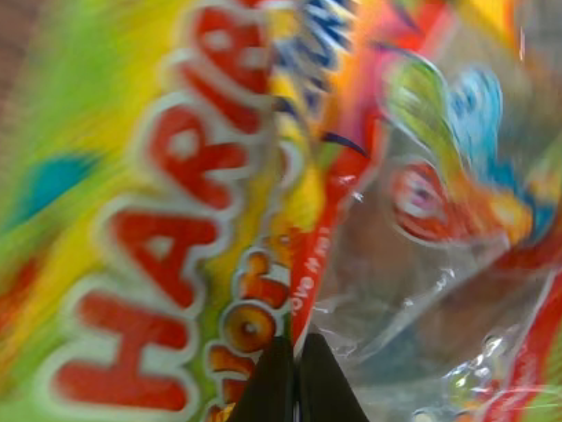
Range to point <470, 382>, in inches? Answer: 5.8
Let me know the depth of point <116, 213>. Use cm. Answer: 14.4
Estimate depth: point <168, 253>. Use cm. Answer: 14.4
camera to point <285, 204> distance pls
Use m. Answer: 0.144
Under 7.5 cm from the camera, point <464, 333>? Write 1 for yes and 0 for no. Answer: 0
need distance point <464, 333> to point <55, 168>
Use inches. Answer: 5.7
